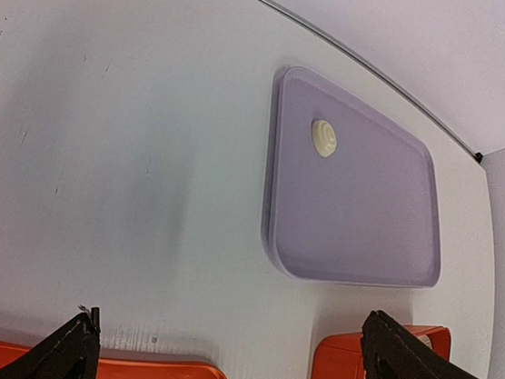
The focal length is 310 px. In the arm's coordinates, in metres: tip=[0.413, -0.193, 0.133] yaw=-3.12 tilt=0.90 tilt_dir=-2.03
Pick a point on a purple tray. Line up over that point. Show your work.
Purple tray: at (353, 217)
Spot straight below the gripper: (139, 303)
Gap right in the image ~ 0.215 m
Gap up in the image ~ 0.080 m
Image right, in the arm's axes = (cos(yaw), sin(yaw)) = (cos(-3.12), sin(-3.12)) = (-1.000, -0.022)
Image up, in the arm's axes = (-sin(yaw), cos(yaw)) = (0.022, -1.000)
Move = gap right * image right + gap up * image up = 0.215 * (-1.000, -0.022) + 0.080 * (0.022, -1.000) = (-0.213, -0.085) m
Goal = tip + move = (0.413, -0.193) + (-0.213, -0.085) = (0.200, -0.278) m
Distance to move = sqrt((-0.213)**2 + (-0.085)**2) = 0.229 m
Lined up before moving (within 0.02 m)? 0.229 >= 0.02, so no
